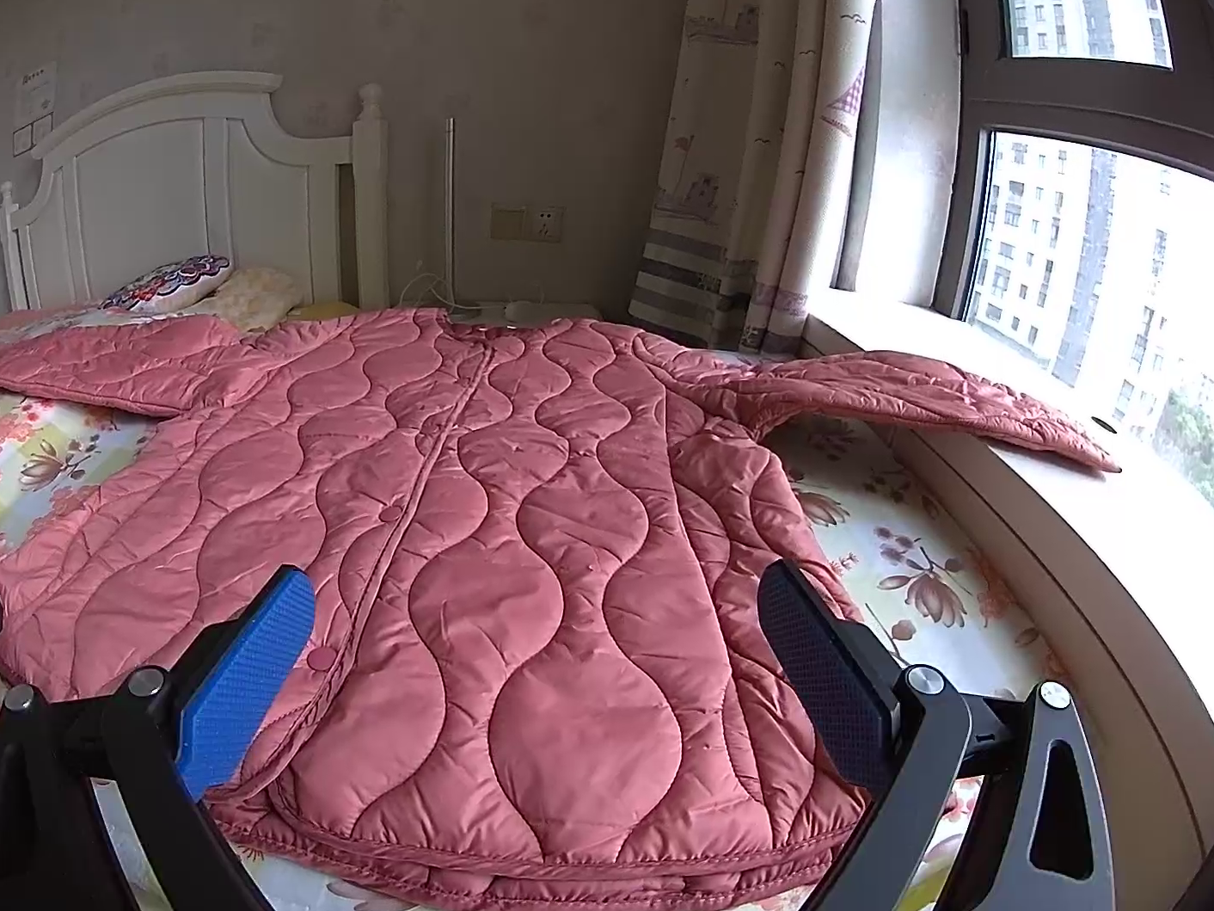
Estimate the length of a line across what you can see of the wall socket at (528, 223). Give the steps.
Actual size ≈ 18.1 cm
Opposite edges: (489, 222), (561, 225)
Size in the image = √((561 - 489)² + (225 - 222)²) = 72 px
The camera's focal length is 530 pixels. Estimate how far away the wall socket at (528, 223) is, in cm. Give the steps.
Distance = focal length × actual size / size in the image = 530 × 18.1 / 72 = 133.2 cm
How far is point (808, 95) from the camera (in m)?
0.53
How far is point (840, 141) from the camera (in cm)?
53.5
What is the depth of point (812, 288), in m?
0.65
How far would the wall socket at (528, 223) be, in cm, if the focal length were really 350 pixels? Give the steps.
Distance = focal length × actual size / size in the image = 350 × 18.1 / 72 = 88.0 cm
